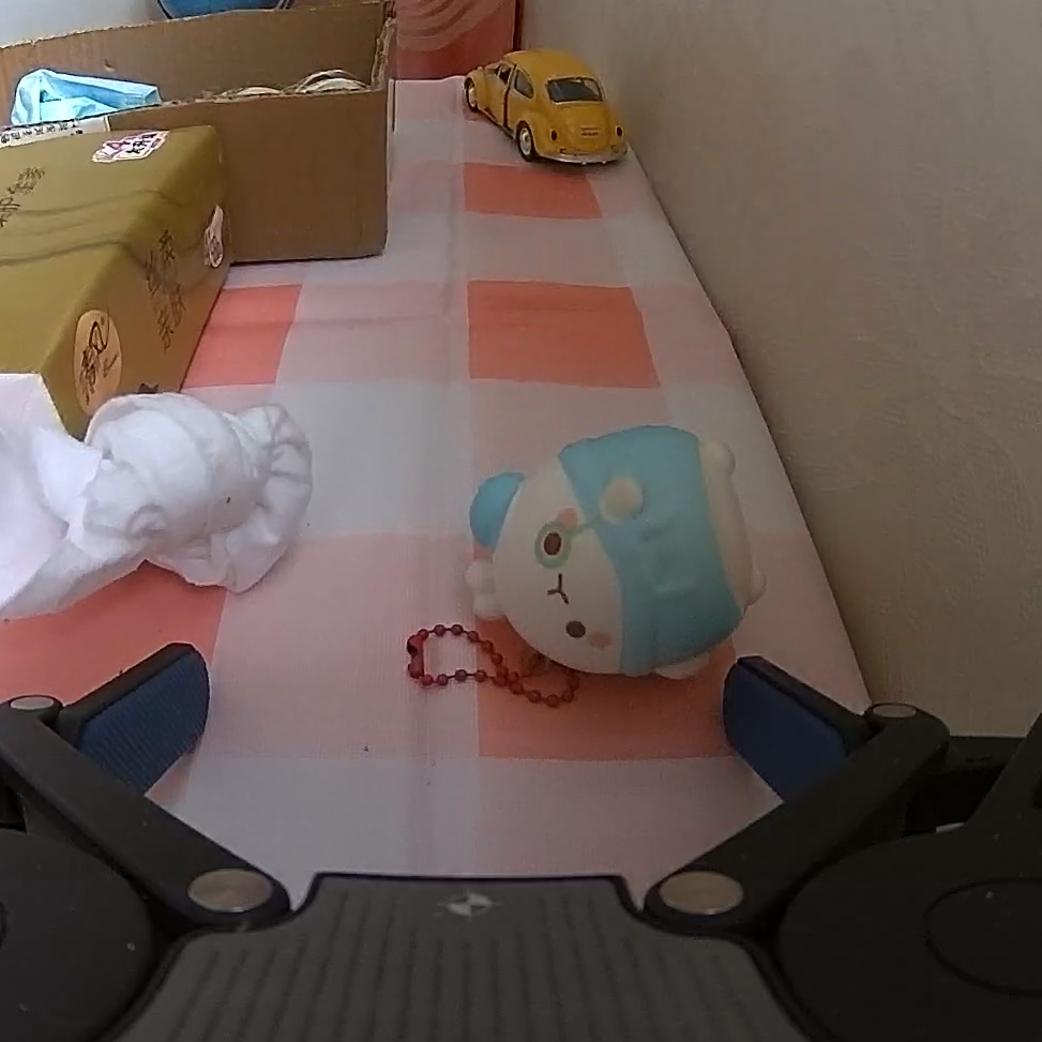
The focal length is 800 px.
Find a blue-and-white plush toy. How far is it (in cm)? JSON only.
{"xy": [617, 564], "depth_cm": 13.0}
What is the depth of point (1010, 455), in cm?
12.0
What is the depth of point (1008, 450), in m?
0.12
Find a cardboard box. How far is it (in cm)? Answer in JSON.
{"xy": [308, 159], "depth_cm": 24.5}
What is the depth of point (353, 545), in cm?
18.0
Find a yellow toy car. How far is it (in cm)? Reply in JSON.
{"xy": [540, 95], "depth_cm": 33.6}
